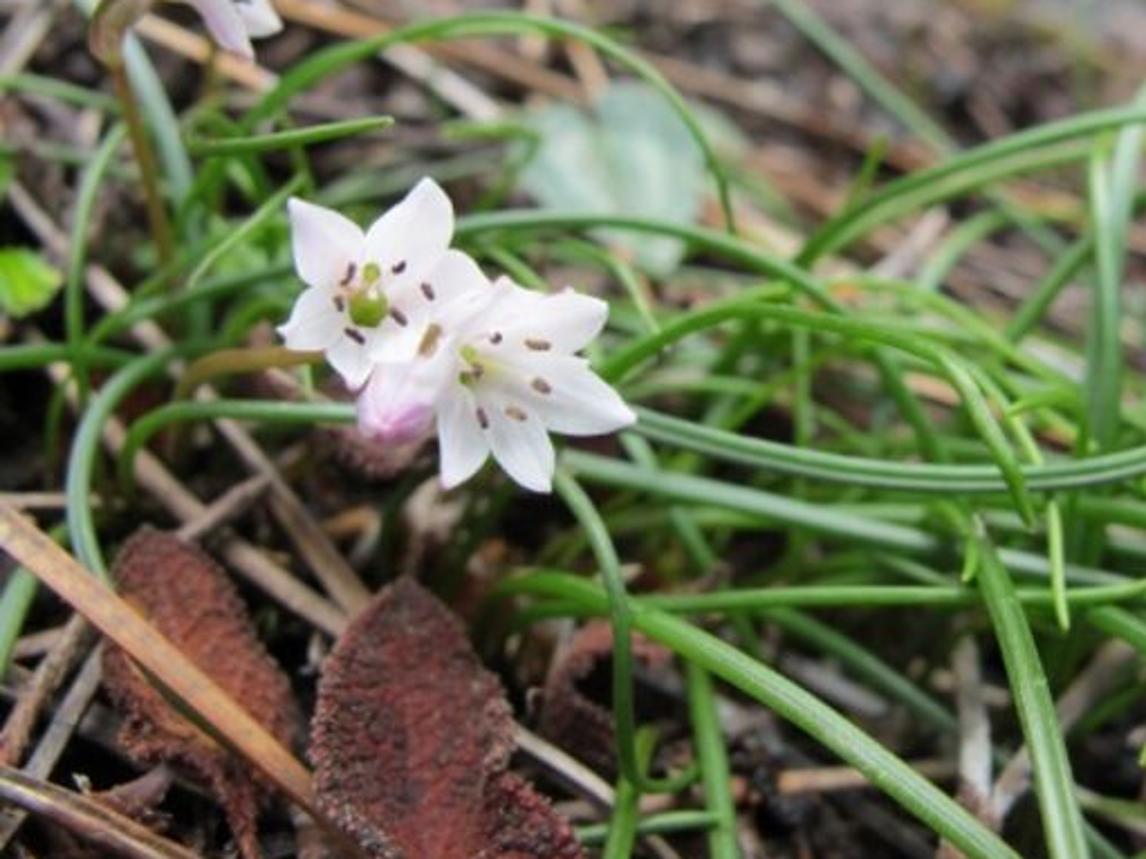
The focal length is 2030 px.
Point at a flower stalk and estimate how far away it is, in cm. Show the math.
Location: (142, 158)
Edge pixels: (117, 43), (171, 265)
Apparent size = √((171 − 117)² + (265 − 43)²) = 228 px
Physical size ≈ 1.7 cm
Distance from the camera = focal length × physical size ÷ apparent size = 2030 × 1.7 ÷ 228 = 15.1 cm
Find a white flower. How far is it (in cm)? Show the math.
Location: (501, 382)
Edge pixels: (359, 418), (586, 362)
Apparent size = √((586 − 359)² + (418 − 362)²) = 234 px
Physical size ≈ 1.5 cm
Distance from the camera = focal length × physical size ÷ apparent size = 2030 × 1.5 ÷ 234 = 13.0 cm
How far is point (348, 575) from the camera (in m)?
0.150
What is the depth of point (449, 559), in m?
0.149
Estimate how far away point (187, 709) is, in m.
0.134
